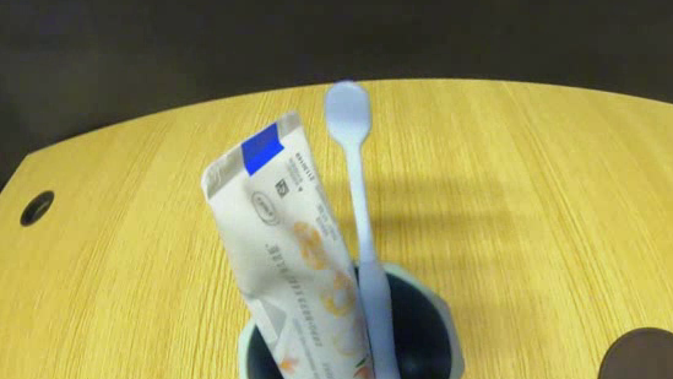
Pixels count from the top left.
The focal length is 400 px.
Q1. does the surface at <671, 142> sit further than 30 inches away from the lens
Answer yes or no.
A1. No

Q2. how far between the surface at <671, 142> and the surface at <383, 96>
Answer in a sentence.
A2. The surface at <671, 142> and the surface at <383, 96> sit about 32.9 centimetres from each other.

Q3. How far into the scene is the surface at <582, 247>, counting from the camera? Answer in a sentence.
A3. The camera sees the surface at <582, 247> at a depth of 24.3 centimetres.

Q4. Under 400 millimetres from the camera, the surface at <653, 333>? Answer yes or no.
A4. Yes

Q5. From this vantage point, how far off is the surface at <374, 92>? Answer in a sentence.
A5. The distance between the lens and the surface at <374, 92> is 41.3 centimetres.

